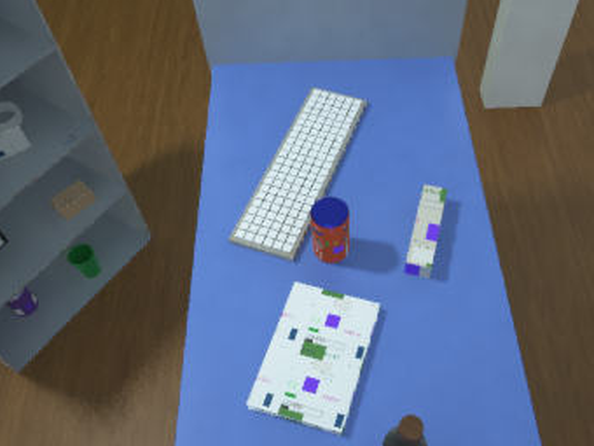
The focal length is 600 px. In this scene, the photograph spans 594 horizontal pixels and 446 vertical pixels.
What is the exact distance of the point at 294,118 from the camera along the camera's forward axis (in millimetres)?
1321

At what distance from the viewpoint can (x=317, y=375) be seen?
3.156ft

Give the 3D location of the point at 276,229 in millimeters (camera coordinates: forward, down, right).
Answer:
(1133, 14, -36)

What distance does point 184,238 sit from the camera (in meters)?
2.09

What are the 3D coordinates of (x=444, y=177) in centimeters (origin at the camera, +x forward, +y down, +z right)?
(119.7, -9.2, 30.0)

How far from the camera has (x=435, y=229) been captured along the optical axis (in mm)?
1080

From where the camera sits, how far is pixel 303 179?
3.931ft

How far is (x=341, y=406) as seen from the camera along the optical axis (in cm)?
92.9

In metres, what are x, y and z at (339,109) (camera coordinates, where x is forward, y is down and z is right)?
(1.307, -0.246, 0.094)

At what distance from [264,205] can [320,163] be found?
0.15m

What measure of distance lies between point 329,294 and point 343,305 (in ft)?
0.10

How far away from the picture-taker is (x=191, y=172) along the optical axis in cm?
226.3

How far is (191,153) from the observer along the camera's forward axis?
7.606ft

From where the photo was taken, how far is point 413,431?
2.266 feet
